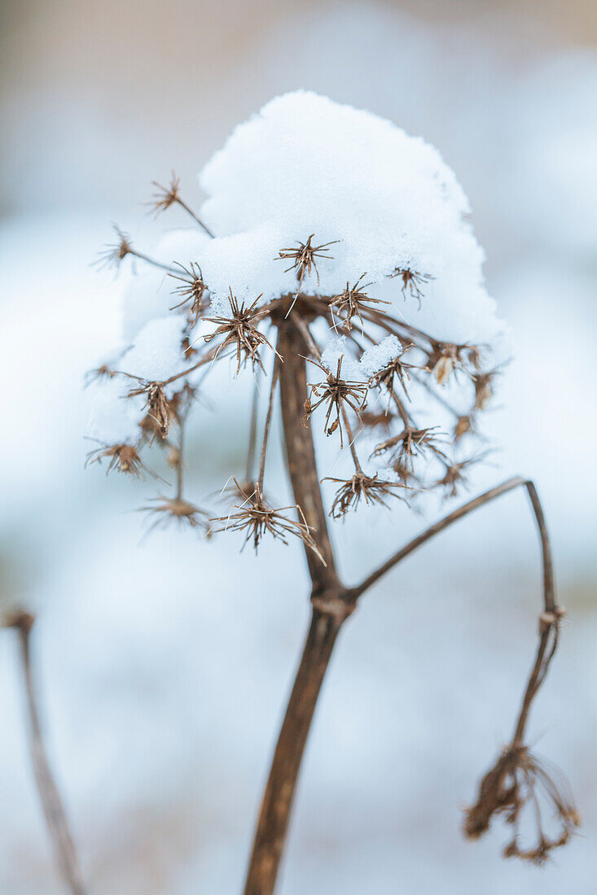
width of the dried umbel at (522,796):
0.7in
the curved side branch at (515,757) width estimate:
1.4in
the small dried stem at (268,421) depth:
5.3in
